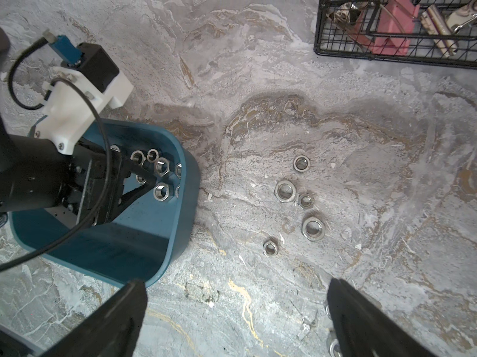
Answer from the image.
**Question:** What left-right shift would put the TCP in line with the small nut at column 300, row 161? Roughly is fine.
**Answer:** 3 inches right.

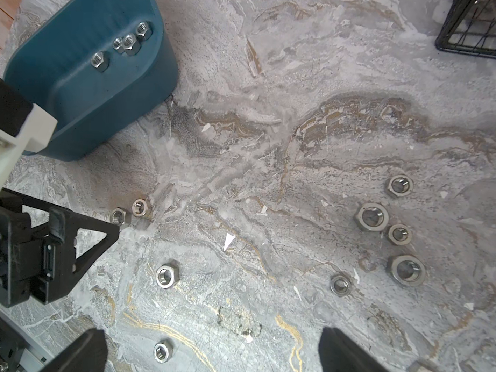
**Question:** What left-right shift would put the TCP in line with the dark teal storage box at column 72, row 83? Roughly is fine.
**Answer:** 9 inches left.

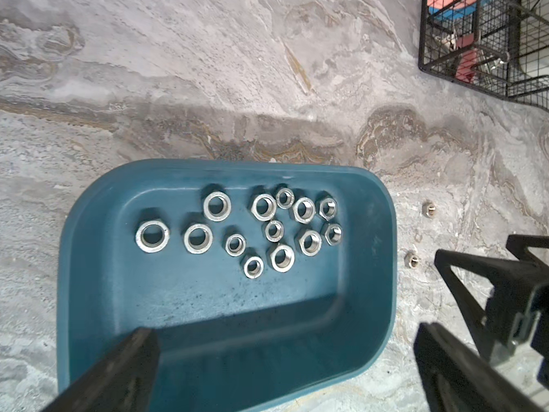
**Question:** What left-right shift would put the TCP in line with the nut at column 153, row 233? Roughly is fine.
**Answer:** 4 inches left.

